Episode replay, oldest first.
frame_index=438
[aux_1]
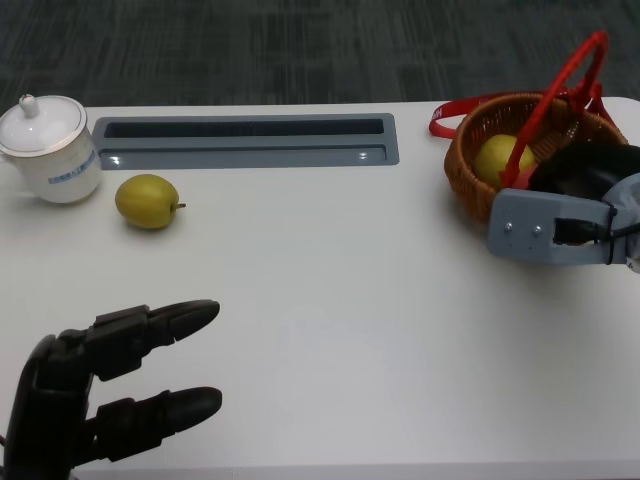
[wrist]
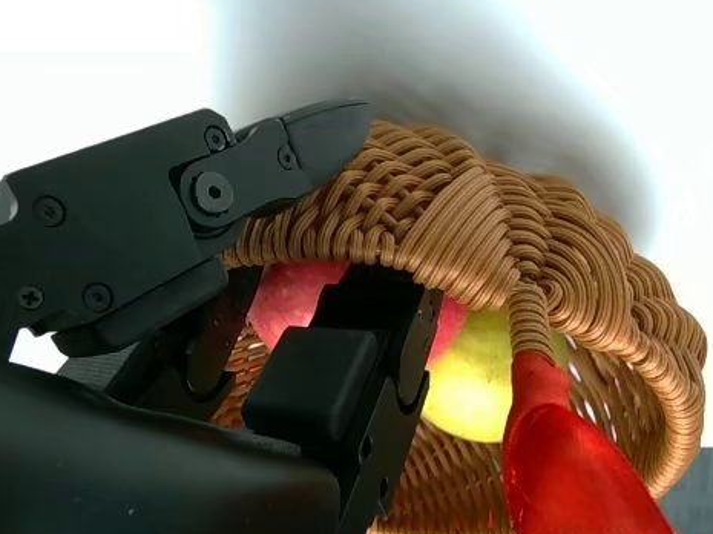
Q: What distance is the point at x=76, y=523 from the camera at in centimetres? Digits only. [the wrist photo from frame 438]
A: 5.6
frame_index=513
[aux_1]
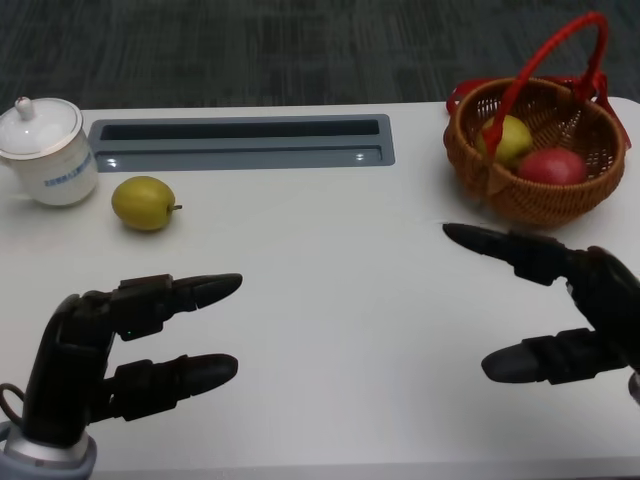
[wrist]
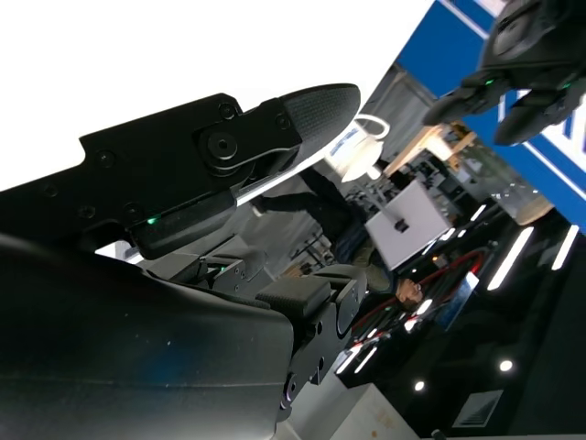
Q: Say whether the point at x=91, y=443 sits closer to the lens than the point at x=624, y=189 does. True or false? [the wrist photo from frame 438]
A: true
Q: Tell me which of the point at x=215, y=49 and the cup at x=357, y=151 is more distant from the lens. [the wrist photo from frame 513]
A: cup at x=357, y=151
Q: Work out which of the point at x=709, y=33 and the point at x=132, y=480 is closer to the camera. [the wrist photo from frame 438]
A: point at x=132, y=480
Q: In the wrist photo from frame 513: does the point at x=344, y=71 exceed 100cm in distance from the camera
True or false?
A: false
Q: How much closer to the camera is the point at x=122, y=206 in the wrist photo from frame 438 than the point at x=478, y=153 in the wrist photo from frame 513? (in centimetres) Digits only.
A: 120.1
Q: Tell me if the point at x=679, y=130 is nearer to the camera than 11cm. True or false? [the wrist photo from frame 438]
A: false
